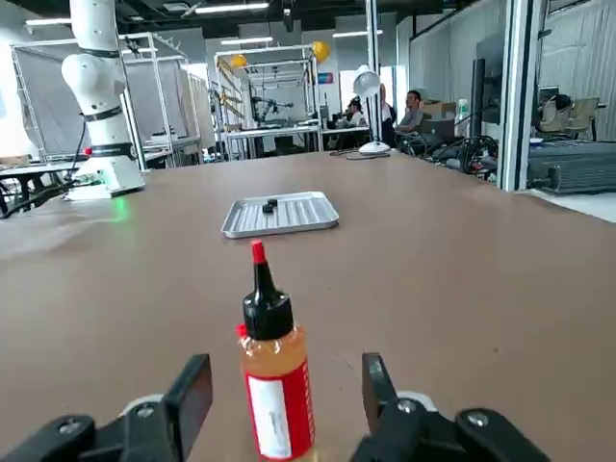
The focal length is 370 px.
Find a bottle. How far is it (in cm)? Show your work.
Location: (272, 344)
Endpoints: (242, 354), (304, 348)
Apparent size = √((304 - 242)² + (354 - 348)²) = 62 px
Physical size ≈ 2.9 cm
Distance = focal length × physical size / apparent size = 370 × 2.9 / 62 = 17.3 cm
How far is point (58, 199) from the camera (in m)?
1.15
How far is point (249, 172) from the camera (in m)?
1.35
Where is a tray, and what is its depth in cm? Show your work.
Location: (302, 211)
Endpoints: (224, 220), (333, 208)
Apparent size = √((333 - 224)² + (220 - 208)²) = 110 px
Physical size ≈ 20.3 cm
Distance = focal length × physical size / apparent size = 370 × 20.3 / 110 = 68.3 cm
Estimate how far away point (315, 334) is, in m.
0.32
